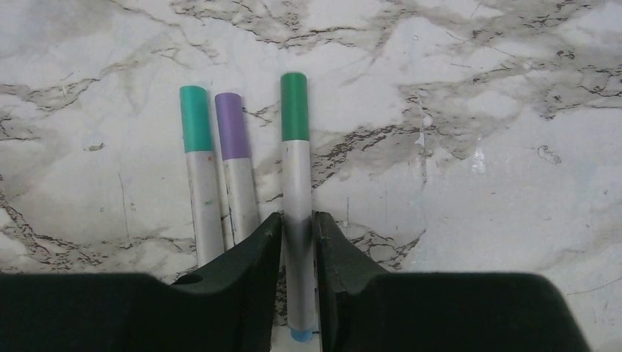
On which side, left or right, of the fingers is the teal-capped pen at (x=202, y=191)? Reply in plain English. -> Left, that's it.
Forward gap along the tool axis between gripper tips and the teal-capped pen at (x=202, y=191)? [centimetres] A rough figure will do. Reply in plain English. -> I'd say 1 centimeter.
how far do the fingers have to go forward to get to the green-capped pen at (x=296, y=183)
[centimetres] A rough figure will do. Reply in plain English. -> 1 centimeter ahead.
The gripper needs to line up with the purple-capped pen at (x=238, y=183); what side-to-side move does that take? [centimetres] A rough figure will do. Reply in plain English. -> About 3 centimeters to the left, I think.
